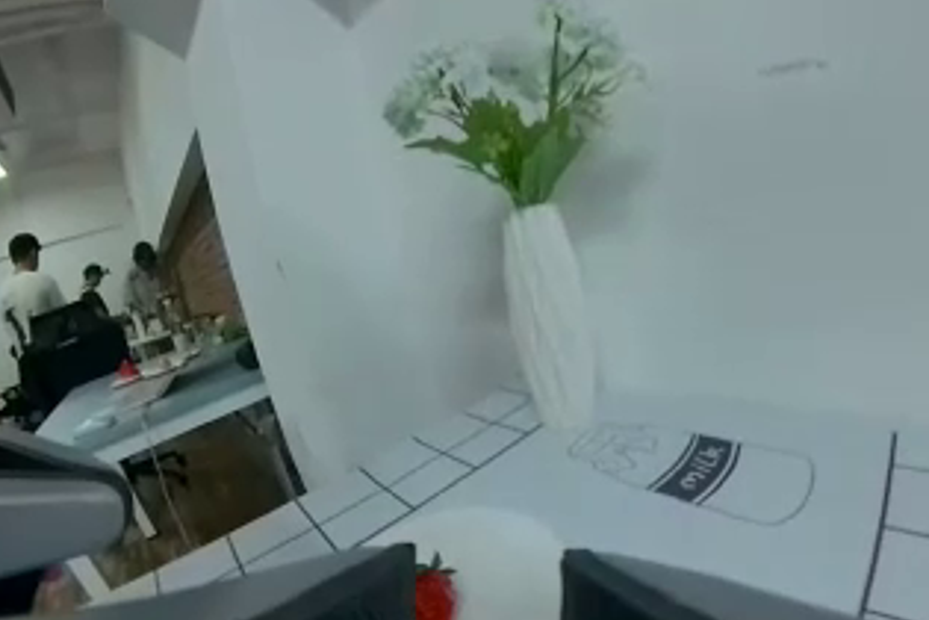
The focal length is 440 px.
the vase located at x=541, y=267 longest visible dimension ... 20 centimeters.
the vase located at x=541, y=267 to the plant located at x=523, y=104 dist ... 13 centimeters.
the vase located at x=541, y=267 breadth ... 7 centimeters.
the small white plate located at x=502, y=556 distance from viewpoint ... 27 centimeters.
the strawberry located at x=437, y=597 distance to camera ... 22 centimeters.
